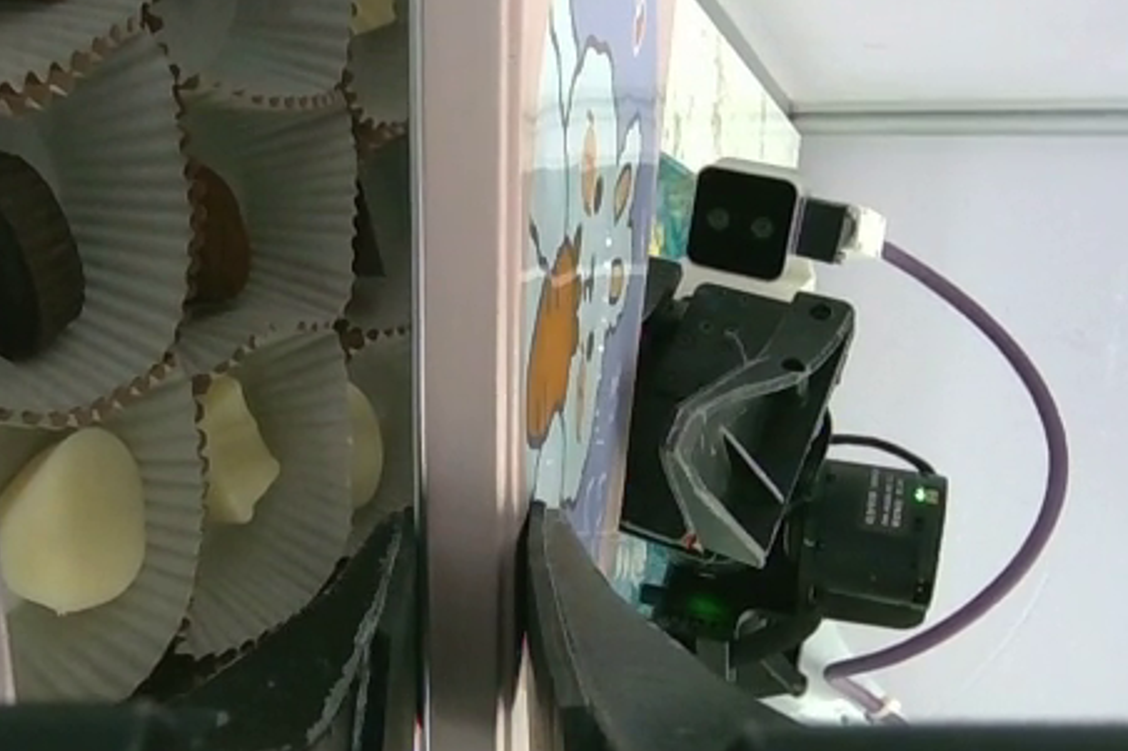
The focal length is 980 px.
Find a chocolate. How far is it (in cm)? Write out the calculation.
Position in the image: (26, 270)
Edge pixels: (13, 154), (36, 355)
Apparent span = √((36 − 13)² + (355 − 154)²) = 202 px
Actual span ≈ 3.5 cm
Distance from the camera = focal length × actual span ÷ apparent span = 980 × 3.5 ÷ 202 = 17.0 cm
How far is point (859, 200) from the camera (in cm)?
101.3
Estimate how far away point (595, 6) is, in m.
0.16
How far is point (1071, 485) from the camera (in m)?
0.94
